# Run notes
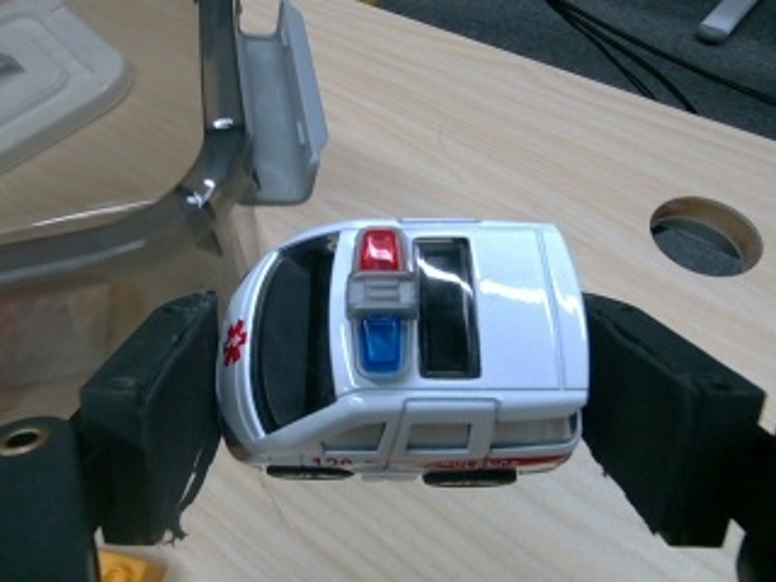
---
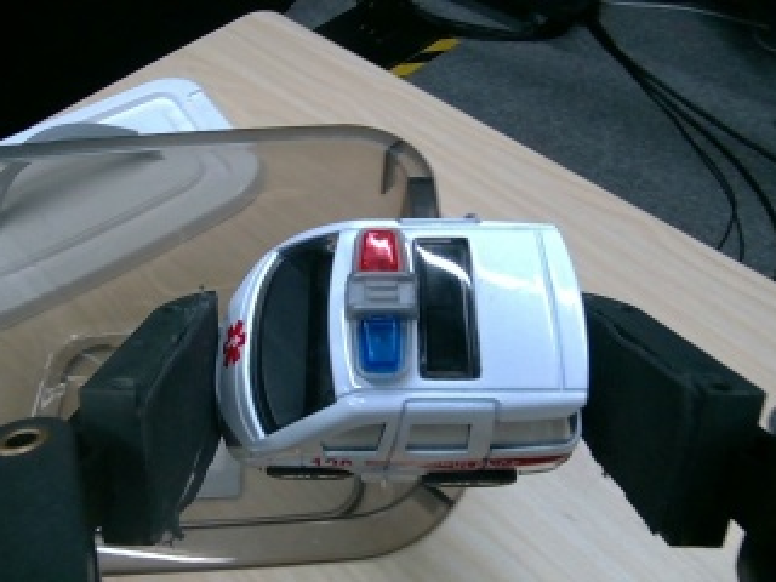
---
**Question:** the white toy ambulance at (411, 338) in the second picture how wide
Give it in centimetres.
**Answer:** 5.7

